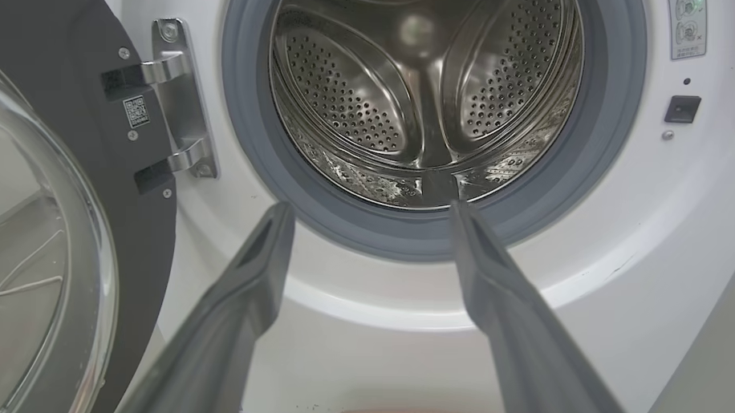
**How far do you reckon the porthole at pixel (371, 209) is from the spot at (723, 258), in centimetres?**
34.9 cm.

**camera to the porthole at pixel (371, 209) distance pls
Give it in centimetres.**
46.4 cm.

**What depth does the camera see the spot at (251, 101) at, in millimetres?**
347 mm.

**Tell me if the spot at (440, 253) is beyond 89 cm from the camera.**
No.

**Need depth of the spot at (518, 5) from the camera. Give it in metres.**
0.627 m.

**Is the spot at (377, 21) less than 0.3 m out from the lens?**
No.

